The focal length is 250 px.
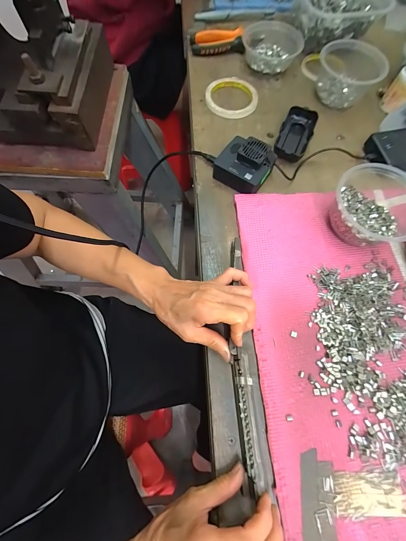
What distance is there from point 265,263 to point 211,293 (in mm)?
112

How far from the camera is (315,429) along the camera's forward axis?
27.8cm

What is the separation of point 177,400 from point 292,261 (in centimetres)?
34.4

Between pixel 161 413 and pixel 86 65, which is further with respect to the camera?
pixel 161 413

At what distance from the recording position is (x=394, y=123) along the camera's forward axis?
451mm

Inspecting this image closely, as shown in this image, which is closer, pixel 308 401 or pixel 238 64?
pixel 308 401

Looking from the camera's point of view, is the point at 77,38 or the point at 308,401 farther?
the point at 77,38

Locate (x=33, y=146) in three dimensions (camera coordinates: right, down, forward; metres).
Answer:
(-0.311, -0.227, 0.450)

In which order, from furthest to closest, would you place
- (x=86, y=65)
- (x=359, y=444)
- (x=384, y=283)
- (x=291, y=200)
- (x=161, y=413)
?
(x=161, y=413), (x=86, y=65), (x=291, y=200), (x=384, y=283), (x=359, y=444)

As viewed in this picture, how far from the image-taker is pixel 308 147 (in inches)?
16.30

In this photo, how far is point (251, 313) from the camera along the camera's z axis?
277 mm

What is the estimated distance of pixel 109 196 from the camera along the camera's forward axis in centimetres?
51.6

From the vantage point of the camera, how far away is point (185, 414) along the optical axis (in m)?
0.90

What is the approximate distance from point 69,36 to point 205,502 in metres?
0.68

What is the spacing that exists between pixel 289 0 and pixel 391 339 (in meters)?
0.73

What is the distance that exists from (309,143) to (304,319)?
11.72 inches

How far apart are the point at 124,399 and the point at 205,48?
69.5 centimetres

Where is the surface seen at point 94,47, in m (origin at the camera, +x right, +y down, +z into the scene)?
(-0.203, -0.416, 0.460)

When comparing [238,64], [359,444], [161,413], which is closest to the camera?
[359,444]

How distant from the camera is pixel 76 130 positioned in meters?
0.42

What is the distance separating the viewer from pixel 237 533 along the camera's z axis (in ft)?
0.68

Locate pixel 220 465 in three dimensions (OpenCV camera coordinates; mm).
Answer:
(19, 217, 273)

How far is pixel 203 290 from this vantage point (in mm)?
280
